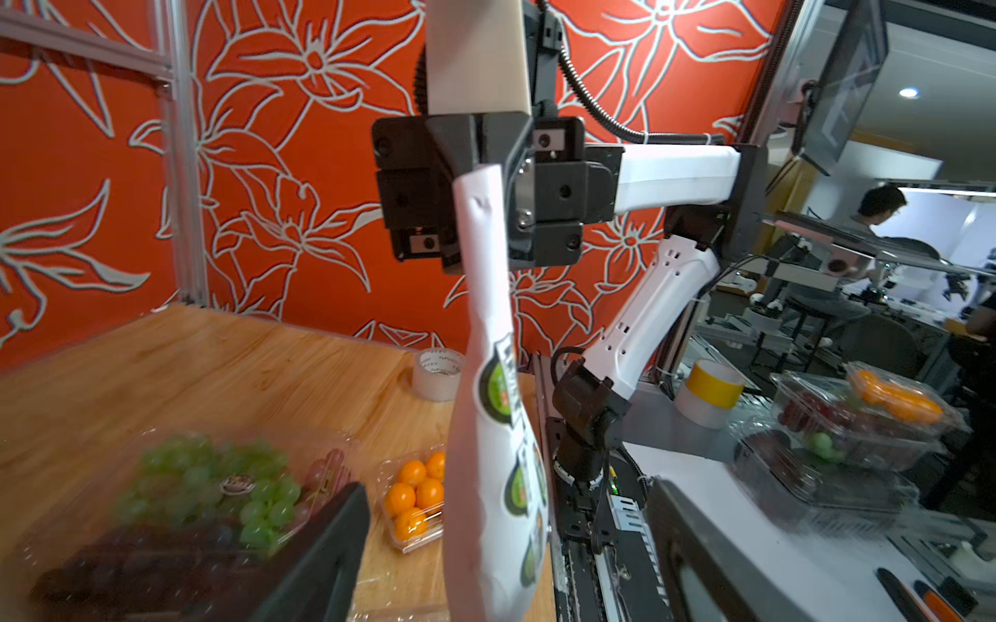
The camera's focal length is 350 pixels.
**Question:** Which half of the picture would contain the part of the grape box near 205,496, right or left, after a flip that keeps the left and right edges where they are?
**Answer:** left

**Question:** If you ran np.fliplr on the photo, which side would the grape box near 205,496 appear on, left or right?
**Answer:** right

